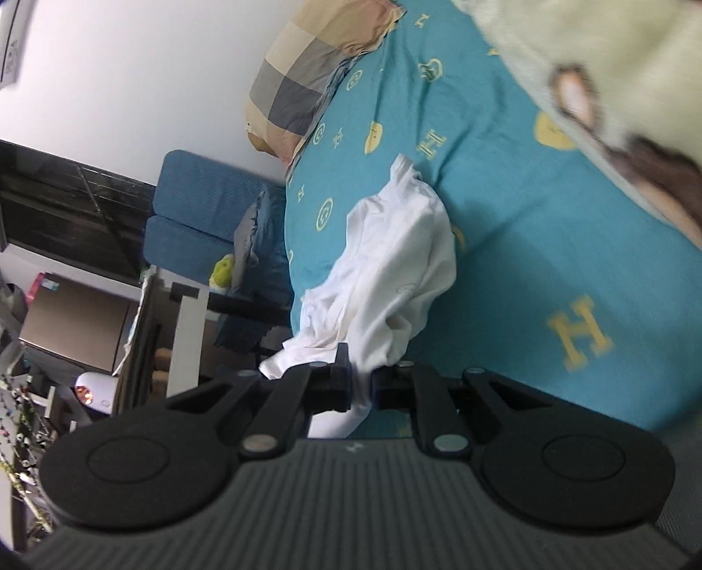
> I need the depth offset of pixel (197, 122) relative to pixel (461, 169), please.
Roughly 0.838 meters
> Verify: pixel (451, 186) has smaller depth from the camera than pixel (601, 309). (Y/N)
N
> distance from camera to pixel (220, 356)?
Roughly 1.583 meters
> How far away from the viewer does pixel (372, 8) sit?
Roughly 0.762 meters
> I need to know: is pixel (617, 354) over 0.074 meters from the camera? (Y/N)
Y
